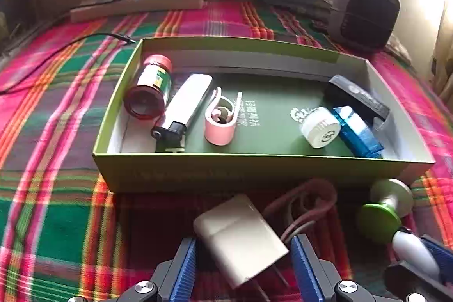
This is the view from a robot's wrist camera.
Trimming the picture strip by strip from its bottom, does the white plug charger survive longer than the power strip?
no
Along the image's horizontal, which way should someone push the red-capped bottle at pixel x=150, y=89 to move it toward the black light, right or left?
right
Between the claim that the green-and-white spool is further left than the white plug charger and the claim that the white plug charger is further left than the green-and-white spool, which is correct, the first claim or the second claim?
the second claim
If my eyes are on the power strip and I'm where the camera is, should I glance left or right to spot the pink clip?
right
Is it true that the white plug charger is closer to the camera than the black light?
yes
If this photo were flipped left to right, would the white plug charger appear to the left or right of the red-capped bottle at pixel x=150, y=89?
left
